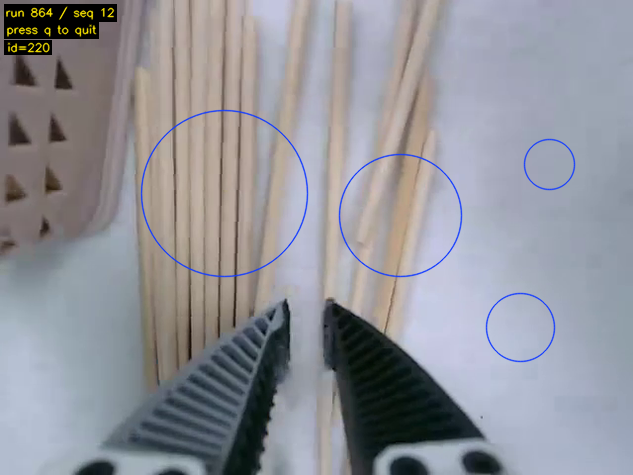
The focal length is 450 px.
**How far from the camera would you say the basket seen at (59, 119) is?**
130 millimetres

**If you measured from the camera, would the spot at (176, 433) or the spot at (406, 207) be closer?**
the spot at (176, 433)

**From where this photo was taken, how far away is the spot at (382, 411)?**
93 millimetres

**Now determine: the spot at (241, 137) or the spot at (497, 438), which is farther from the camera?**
the spot at (497, 438)

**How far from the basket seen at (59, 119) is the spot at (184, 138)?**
42 millimetres

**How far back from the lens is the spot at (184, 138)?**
162 millimetres

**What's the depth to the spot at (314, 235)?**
170 millimetres

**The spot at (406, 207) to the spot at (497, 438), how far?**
106 millimetres

